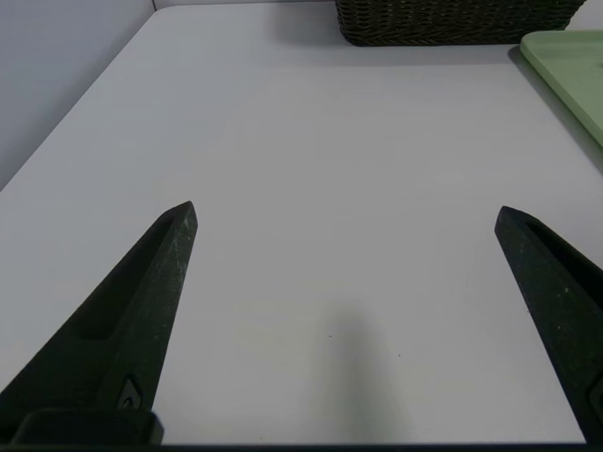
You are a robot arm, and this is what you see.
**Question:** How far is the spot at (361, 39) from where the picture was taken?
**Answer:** The depth is 42.7 centimetres.

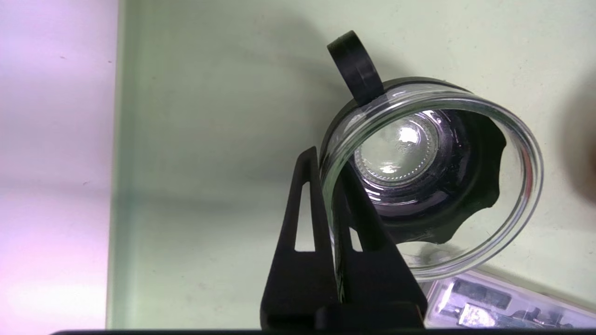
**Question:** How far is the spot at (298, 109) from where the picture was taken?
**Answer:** The depth is 15.2 centimetres.

